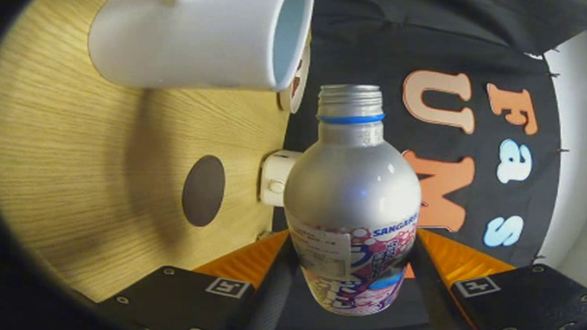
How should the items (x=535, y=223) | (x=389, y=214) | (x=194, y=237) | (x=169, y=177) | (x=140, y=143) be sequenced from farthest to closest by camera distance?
(x=535, y=223), (x=194, y=237), (x=169, y=177), (x=140, y=143), (x=389, y=214)

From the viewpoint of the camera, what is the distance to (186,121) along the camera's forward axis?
22.6 centimetres

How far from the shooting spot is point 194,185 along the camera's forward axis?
270 millimetres

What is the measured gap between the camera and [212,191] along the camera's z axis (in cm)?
32.1

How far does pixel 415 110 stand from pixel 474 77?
0.321 meters

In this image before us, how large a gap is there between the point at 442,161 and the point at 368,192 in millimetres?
832

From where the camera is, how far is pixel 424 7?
685mm

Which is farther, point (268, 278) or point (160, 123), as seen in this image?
point (160, 123)

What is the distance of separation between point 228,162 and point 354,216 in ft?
0.974

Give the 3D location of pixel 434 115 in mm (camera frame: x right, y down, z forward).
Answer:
(478, -192, 777)

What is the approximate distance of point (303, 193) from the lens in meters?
0.101

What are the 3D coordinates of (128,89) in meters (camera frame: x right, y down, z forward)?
(-0.109, -0.050, 0.134)

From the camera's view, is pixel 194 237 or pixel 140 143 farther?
pixel 194 237

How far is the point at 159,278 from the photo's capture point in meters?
0.079

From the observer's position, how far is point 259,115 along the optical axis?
46.2 centimetres

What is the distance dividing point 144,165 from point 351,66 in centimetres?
80.7

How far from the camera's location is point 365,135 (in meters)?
0.094

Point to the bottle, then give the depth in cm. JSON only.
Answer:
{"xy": [352, 201], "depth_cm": 9.0}
